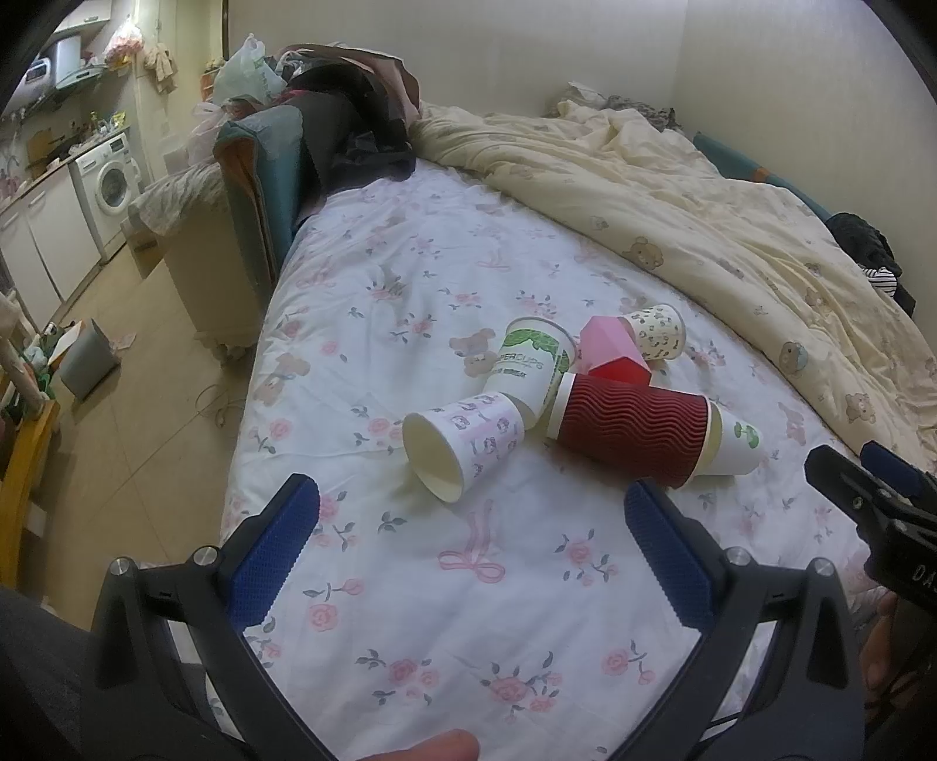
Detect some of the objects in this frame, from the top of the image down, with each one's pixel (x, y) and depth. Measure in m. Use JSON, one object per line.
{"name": "black jacket", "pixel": [355, 135], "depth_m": 0.817}
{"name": "white green paper cup", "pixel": [659, 331], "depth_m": 0.357}
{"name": "white green paper cup", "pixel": [534, 354], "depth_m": 0.294}
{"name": "dark red ripple cup", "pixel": [660, 434], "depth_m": 0.248}
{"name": "white green paper cup", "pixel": [451, 448], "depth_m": 0.222}
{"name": "white green paper cup", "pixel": [739, 452], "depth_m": 0.256}
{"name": "cream bear-print quilt", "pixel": [523, 613], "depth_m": 0.207}

